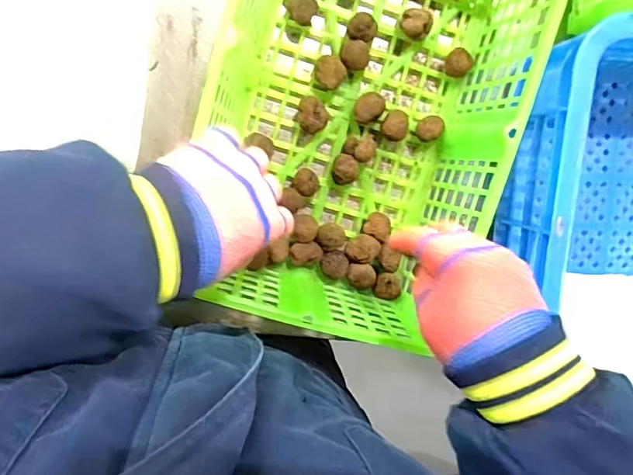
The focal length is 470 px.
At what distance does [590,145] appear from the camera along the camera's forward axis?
17.17 inches

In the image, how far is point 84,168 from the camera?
20.5cm

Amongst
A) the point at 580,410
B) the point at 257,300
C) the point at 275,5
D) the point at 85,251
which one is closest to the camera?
the point at 85,251

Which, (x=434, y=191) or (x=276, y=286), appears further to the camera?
(x=434, y=191)

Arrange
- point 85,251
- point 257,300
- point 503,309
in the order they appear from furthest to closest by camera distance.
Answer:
point 257,300 → point 503,309 → point 85,251

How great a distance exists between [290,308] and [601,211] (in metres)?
0.314

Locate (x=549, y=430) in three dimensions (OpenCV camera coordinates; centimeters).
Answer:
(11.2, 9.2, 22.4)

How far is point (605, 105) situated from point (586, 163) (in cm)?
5.5

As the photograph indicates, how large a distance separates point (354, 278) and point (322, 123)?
137 mm

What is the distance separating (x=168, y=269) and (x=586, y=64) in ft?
1.027

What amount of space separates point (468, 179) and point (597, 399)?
189 millimetres

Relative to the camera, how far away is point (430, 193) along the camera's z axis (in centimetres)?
41.8

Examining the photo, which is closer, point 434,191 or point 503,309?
point 503,309

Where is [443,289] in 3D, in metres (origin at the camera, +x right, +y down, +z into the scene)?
(0.074, 0.031, 0.273)

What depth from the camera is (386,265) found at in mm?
416

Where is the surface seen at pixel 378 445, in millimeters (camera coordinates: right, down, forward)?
(28, 95, 213)

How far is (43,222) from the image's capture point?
0.185 meters

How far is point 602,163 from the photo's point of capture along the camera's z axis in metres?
0.438

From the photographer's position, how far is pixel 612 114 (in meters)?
0.432

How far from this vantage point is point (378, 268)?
42.7 centimetres

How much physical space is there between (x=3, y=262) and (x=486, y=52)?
1.224 ft

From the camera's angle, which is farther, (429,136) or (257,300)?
(429,136)

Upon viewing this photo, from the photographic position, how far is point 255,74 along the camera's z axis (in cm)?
39.5
